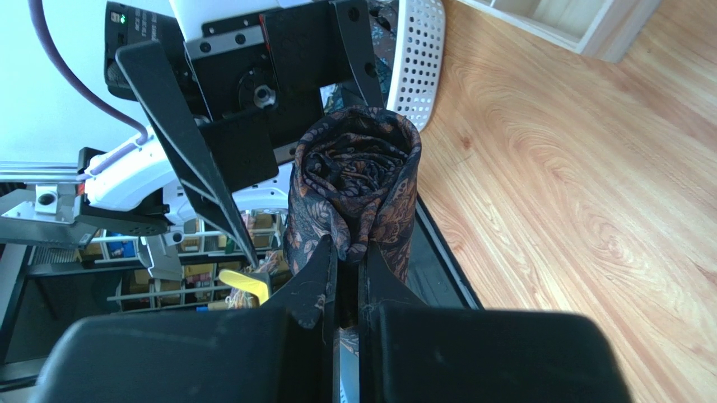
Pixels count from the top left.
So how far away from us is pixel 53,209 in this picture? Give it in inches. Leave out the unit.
29.6
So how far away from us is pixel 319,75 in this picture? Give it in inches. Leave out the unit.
9.1
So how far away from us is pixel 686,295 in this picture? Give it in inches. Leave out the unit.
10.0
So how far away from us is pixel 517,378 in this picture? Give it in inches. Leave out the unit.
1.2
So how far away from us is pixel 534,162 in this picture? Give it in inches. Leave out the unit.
14.2
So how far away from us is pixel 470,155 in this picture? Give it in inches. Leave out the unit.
17.4
